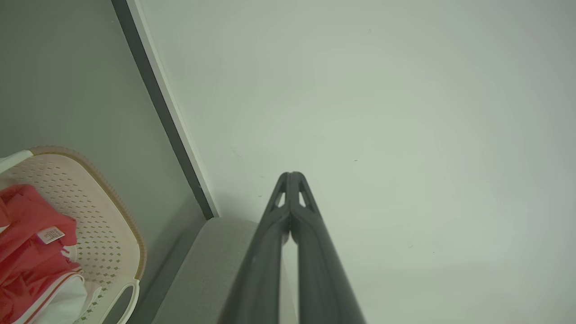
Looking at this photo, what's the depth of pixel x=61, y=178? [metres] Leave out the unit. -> 0.304
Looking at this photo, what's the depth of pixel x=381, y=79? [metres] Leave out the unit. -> 0.547
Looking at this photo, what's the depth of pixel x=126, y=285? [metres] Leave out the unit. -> 0.398
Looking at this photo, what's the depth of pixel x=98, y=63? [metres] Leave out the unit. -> 0.482
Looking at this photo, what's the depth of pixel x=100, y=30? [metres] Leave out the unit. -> 0.481
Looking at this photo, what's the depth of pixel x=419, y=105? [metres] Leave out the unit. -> 0.573
